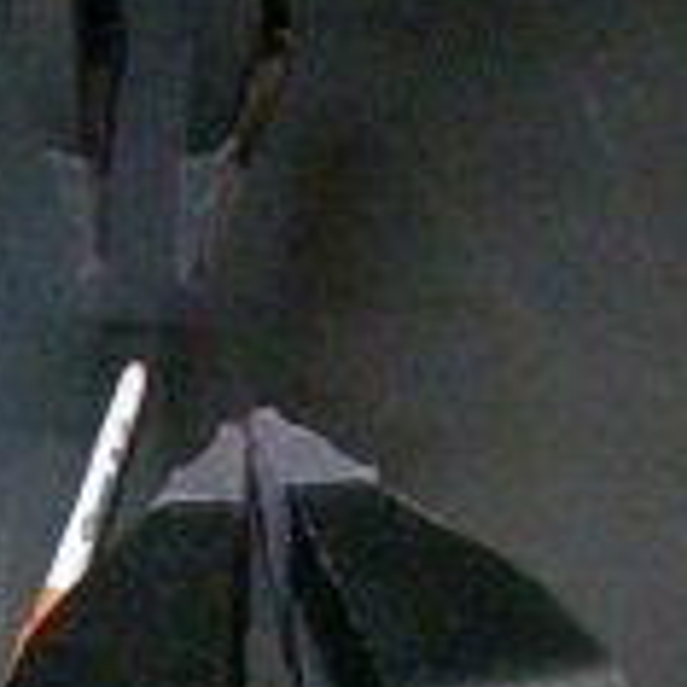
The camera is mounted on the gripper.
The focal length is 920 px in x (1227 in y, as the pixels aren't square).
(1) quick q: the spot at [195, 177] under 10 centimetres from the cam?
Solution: No.
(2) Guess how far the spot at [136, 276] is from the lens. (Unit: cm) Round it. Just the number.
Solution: 39
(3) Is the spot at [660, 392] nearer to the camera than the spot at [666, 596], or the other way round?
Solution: spot at [666, 596]
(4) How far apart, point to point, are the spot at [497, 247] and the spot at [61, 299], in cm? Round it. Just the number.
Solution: 20
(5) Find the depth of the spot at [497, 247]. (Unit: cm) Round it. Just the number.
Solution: 43
